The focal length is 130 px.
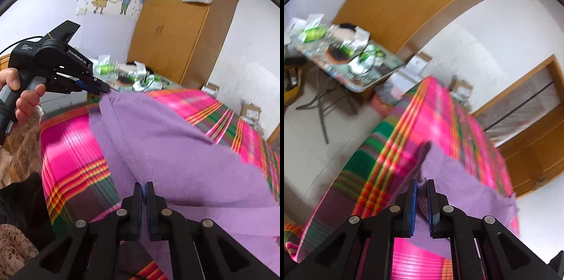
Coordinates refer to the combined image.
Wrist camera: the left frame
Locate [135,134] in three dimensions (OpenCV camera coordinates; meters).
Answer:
(-0.006, -0.008, 0.197)

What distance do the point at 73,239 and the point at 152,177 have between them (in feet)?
0.375

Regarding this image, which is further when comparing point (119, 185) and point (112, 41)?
point (112, 41)

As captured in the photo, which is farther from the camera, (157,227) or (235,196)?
(235,196)

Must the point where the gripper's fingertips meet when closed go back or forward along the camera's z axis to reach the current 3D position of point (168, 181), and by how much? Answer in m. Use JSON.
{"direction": "forward", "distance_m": 0.023}

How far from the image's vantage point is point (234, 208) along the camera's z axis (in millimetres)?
124

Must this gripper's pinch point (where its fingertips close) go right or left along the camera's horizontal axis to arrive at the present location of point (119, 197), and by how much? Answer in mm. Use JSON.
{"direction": "left", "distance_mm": 30}

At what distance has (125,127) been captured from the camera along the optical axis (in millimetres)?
205

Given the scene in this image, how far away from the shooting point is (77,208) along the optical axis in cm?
12.6

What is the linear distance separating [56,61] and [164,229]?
8.99 inches

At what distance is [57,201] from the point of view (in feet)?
0.412

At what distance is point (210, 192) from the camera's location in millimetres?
140

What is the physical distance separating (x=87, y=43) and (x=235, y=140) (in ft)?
4.859

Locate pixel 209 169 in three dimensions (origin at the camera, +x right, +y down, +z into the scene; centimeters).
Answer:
(10.0, 4.1, 16.9)

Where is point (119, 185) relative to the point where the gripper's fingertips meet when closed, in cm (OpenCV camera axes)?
(-3.0, 0.9, 3.0)

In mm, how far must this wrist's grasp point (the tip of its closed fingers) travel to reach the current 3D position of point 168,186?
34

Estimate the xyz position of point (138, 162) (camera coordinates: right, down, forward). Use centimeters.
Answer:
(-0.1, 2.8, 16.1)

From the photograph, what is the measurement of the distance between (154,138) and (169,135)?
0.028 m

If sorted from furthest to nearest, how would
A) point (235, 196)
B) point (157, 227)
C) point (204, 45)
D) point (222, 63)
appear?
point (222, 63)
point (204, 45)
point (235, 196)
point (157, 227)

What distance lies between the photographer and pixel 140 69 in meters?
0.782

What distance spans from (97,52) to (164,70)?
29.92 inches

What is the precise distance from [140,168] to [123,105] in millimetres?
137

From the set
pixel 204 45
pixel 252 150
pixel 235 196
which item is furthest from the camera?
pixel 204 45

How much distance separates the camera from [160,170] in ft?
0.521

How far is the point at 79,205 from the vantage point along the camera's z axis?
13.0cm

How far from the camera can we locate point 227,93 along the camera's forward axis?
1178mm

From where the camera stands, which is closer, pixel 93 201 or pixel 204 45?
pixel 93 201
